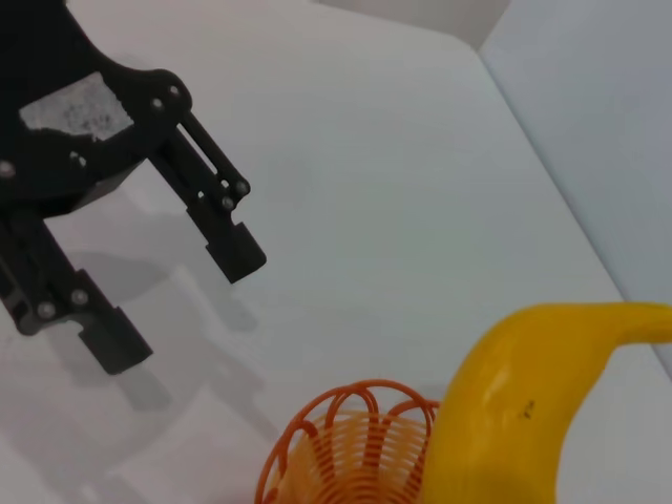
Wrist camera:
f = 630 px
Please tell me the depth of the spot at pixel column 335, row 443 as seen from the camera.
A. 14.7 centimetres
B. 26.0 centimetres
B
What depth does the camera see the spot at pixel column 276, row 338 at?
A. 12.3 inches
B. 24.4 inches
A
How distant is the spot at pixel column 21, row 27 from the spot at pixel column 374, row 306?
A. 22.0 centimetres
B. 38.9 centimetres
A
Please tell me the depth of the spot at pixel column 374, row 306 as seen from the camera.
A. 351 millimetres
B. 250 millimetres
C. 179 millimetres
A
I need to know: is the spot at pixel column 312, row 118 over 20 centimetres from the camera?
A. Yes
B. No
A
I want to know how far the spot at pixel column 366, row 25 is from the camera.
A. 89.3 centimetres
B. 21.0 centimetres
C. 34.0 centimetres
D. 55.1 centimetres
D
